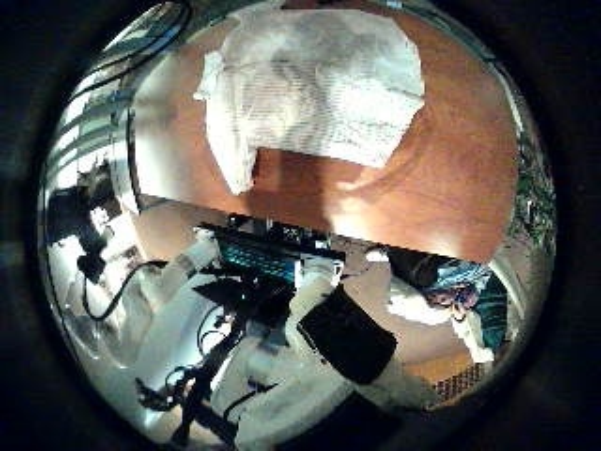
<question>I need the actual distance from the spot at (348,198) to the flat wooden tabletop at (404,179), not the on-screen one. In cm, please. Return JSON.</question>
<answer>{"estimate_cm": 11.0}</answer>
<question>Kindly provide the distance between the spot at (335,109) and the spot at (277,260). In cm, please. Return JSON.</question>
<answer>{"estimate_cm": 43.0}</answer>
<question>What's the camera depth reading for the flat wooden tabletop at (404,179) in cm? Return JSON.</question>
<answer>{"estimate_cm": 20.6}</answer>
<question>Looking at this photo, what's the depth of the spot at (335,109) in cm? Return JSON.</question>
<answer>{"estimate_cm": 18.7}</answer>
<question>The spot at (168,218) and the spot at (277,260): which one is nearer to the camera? Return JSON.</question>
<answer>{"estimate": "spot at (277,260)"}</answer>
<question>Is the spot at (284,198) nearer than 20 cm to the camera or not? Return JSON.</question>
<answer>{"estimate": false}</answer>
